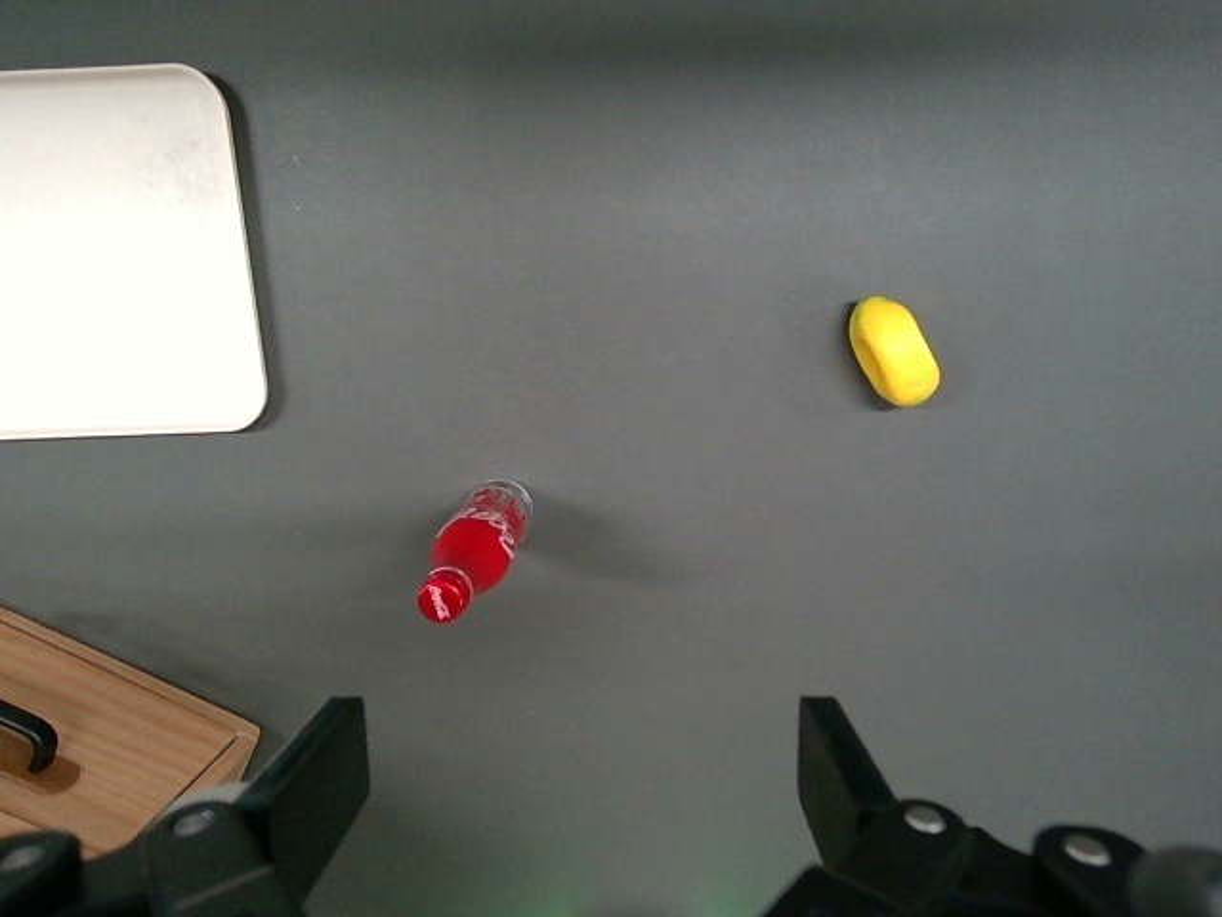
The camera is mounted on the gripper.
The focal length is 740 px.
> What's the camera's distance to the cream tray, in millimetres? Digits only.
560
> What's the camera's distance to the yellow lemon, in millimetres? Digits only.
529
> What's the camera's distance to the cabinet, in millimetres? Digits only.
563
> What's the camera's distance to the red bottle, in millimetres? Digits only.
464
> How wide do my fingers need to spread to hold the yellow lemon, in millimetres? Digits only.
52
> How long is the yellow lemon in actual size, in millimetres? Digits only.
86
